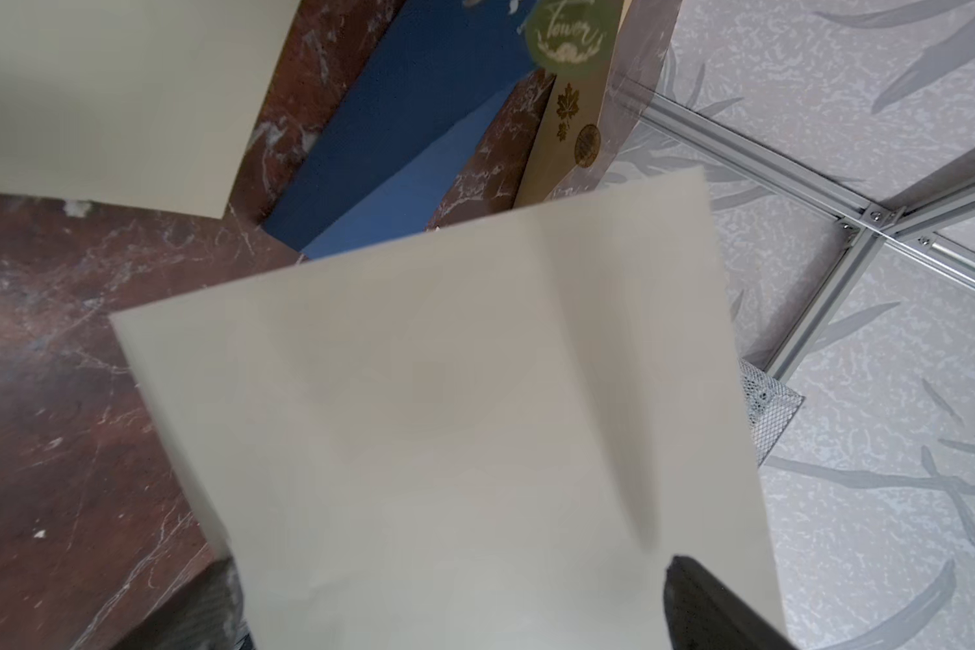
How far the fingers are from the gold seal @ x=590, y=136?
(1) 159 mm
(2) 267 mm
(2)
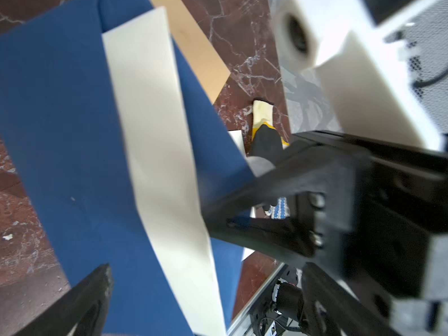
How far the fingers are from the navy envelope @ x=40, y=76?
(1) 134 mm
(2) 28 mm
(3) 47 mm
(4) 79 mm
(1)
